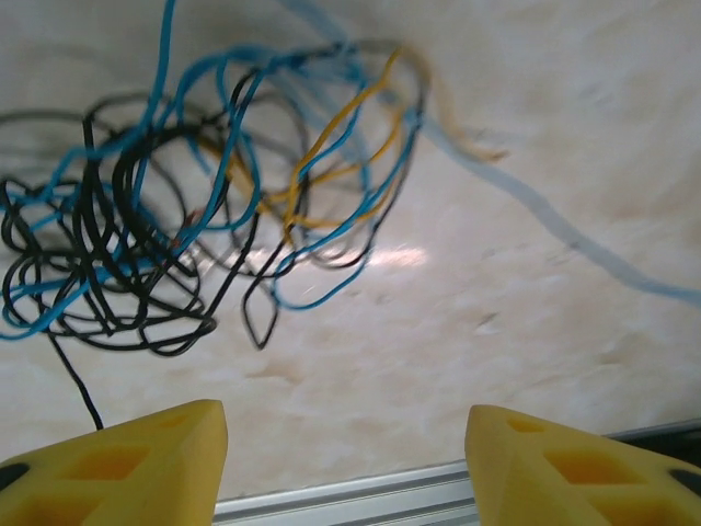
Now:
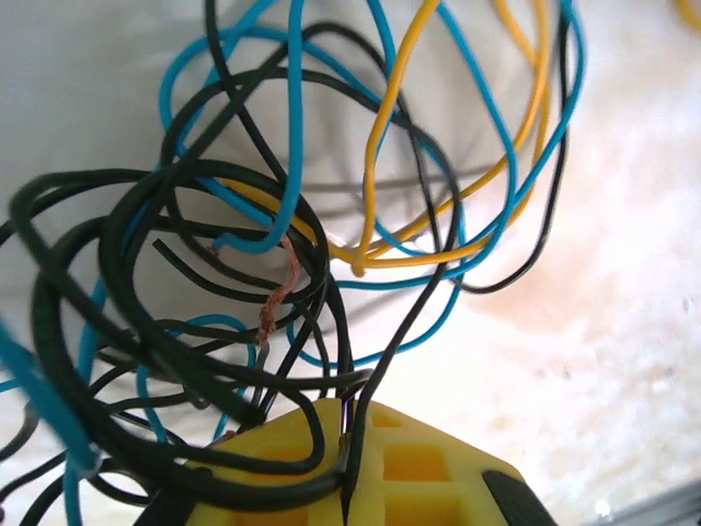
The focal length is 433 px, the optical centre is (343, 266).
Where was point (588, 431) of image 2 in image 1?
[418, 363]
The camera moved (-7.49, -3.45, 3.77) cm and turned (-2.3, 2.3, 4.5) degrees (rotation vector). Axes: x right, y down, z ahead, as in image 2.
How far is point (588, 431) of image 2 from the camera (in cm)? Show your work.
Match in image 1: (418, 363)
Lens distortion: small
With the camera's turn undone = (418, 363) rotated by (2.3, -2.3, -4.5) degrees = (406, 339)
Shift in x = 406 − 588 = -182 px
Pixels from centre = 406 − 343 = 63 px
Depth = (focal length × move right − pixels from centre × move ahead) ÷ shift = (433 × (-7.49) − 63 × 3.77) ÷ (-182) = (-3243.17 − 237.51) ÷ (-182) = -3480.68 ÷ (-182) = 19.1 cm
